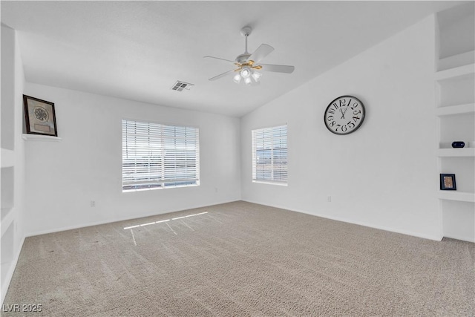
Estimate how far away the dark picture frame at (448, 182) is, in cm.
342.1
